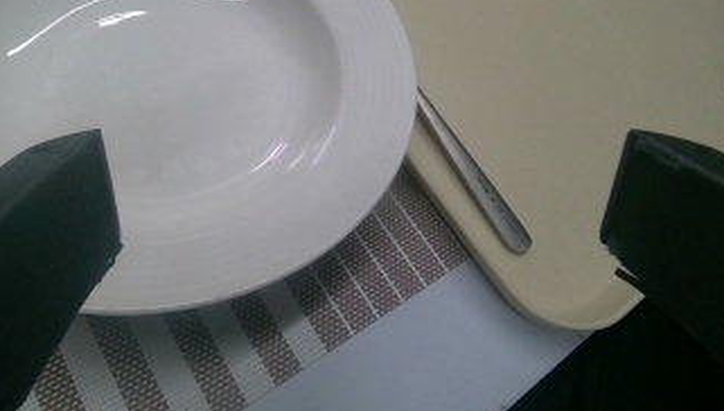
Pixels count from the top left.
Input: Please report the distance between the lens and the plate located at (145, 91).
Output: I'd say 204 millimetres.
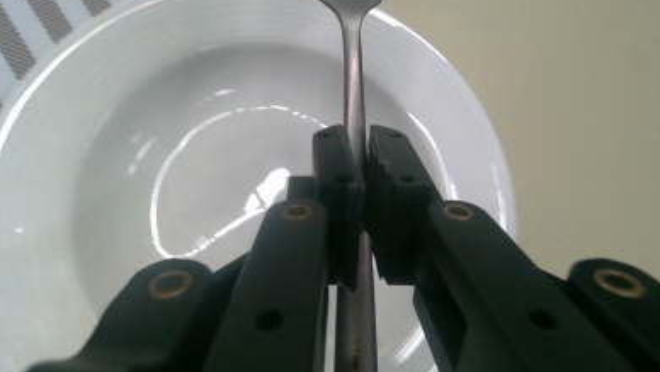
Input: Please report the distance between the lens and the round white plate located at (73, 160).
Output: I'd say 146 millimetres.
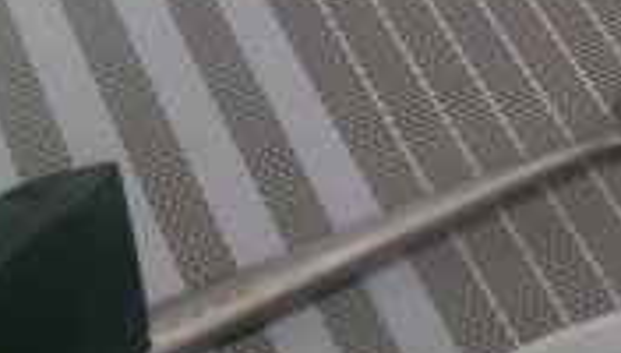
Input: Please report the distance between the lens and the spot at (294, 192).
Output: I'd say 181 millimetres.
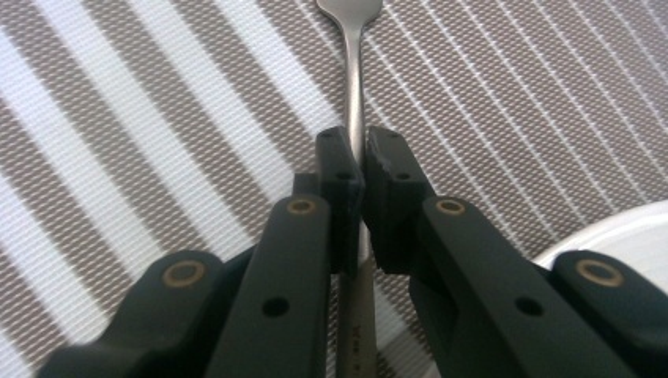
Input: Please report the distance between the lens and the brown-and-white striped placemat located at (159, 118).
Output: I'd say 106 millimetres.
